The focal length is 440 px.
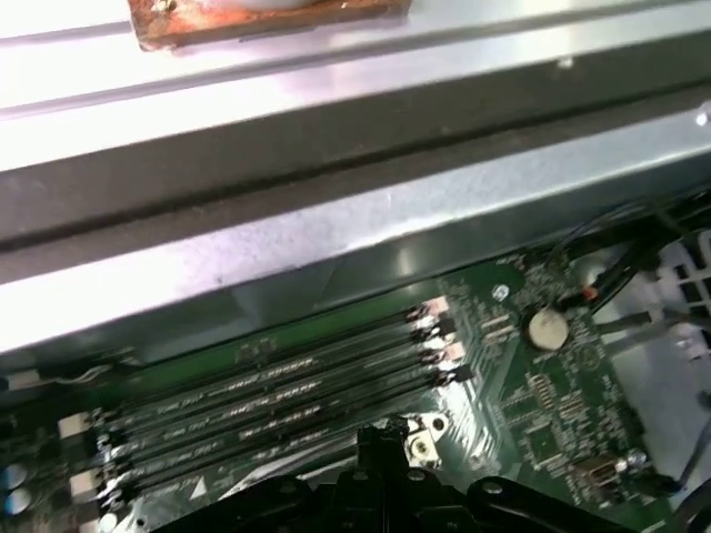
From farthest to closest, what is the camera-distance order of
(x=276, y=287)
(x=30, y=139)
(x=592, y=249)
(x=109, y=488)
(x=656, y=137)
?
(x=592, y=249)
(x=30, y=139)
(x=109, y=488)
(x=276, y=287)
(x=656, y=137)

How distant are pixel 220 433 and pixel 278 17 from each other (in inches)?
8.51

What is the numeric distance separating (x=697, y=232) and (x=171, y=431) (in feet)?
0.883

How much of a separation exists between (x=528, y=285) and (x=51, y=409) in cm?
21.8

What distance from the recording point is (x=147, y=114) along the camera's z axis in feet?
0.711

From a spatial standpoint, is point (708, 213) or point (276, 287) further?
point (708, 213)

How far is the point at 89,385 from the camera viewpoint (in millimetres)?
174

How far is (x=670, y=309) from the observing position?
24.4 centimetres

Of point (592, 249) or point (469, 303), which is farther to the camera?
point (592, 249)

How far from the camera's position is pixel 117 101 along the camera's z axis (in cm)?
21.8

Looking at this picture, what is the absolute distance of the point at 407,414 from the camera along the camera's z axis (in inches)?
7.67

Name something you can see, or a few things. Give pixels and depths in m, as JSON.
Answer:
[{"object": "round coin cell battery", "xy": [546, 323], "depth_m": 0.211}]

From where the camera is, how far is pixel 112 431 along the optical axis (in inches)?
6.67

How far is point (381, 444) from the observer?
0.129 meters

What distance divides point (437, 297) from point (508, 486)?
116mm

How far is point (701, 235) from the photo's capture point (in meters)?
0.223

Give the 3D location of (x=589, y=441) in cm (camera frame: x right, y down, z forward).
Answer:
(11.2, 8.1, 20.8)

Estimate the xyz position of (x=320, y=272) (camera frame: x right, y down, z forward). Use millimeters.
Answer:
(-9, 0, 125)
